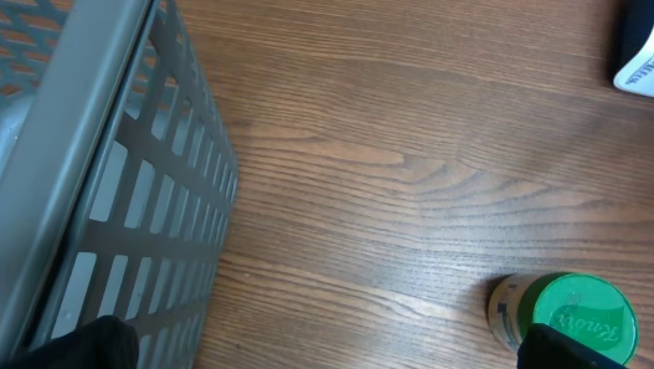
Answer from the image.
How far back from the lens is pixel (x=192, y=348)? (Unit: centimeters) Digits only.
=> 30.3
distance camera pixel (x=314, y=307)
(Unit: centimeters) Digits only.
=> 34.2
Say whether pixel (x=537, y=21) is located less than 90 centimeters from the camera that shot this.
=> Yes
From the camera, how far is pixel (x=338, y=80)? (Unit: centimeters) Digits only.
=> 38.9
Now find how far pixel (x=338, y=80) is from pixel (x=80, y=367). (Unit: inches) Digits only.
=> 13.6
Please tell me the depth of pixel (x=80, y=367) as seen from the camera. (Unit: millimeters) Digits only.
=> 77
